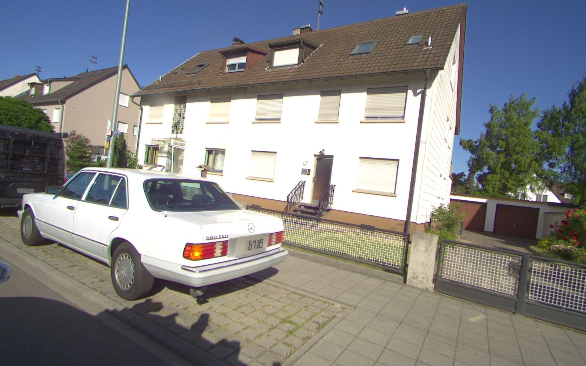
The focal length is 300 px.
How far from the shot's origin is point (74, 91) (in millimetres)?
26580

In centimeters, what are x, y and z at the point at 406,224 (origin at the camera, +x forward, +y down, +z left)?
(1098, 118, -411)

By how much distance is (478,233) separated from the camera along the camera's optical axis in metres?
21.0

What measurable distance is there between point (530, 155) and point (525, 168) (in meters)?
2.12

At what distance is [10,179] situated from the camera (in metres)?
6.45

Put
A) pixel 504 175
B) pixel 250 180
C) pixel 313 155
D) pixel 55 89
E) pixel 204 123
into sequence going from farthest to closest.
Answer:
pixel 504 175
pixel 55 89
pixel 204 123
pixel 250 180
pixel 313 155

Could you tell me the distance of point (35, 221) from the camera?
192 inches

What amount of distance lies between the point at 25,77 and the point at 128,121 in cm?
2723

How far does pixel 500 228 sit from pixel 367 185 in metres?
15.7

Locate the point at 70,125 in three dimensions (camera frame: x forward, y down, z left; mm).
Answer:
(26071, -5451, 19379)

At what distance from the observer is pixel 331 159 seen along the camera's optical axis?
42.0ft

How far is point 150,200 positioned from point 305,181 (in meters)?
9.99

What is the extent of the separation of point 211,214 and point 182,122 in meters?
15.8

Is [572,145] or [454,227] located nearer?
[454,227]

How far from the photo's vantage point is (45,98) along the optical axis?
1120 inches

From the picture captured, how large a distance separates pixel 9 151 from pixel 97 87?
25345 mm

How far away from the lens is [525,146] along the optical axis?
32.2 m

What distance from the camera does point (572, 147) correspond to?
3493 cm

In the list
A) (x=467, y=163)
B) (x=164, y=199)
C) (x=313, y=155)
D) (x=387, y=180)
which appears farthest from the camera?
(x=467, y=163)

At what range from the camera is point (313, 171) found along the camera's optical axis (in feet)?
43.4

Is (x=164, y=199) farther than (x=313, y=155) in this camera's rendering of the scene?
No

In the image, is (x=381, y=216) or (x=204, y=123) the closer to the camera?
(x=381, y=216)

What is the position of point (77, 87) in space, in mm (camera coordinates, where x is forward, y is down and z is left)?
(27840, -9267, 19995)
